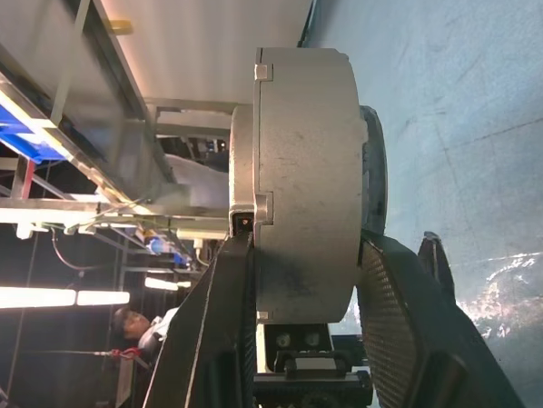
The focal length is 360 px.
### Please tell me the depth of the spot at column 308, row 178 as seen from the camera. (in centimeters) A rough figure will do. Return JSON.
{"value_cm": 9}

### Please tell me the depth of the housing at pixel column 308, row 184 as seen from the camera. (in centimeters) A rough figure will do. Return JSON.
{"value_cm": 9}

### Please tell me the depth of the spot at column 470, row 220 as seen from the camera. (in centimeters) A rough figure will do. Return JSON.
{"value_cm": 20}

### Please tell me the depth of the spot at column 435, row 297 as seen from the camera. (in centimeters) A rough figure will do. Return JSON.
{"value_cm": 7}

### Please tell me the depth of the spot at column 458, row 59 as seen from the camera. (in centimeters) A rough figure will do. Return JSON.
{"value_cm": 21}

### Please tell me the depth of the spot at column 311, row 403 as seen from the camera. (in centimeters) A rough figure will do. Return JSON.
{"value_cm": 14}

